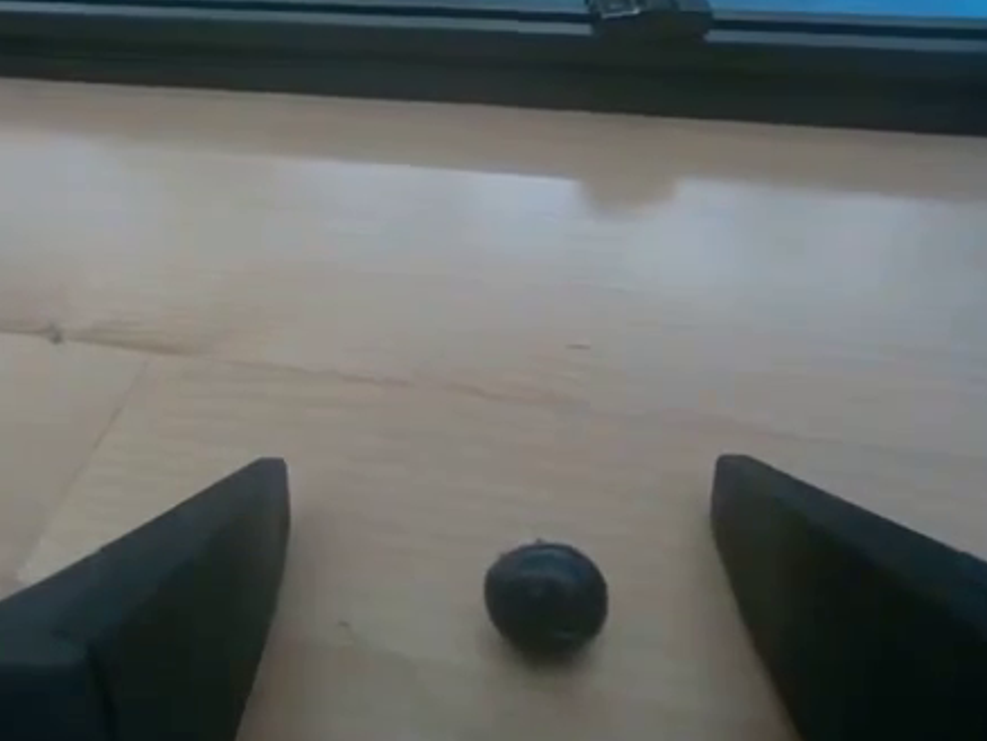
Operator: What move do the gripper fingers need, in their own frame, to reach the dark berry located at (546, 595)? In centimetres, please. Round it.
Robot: Right: 0 cm / down: 0 cm / back: 2 cm.
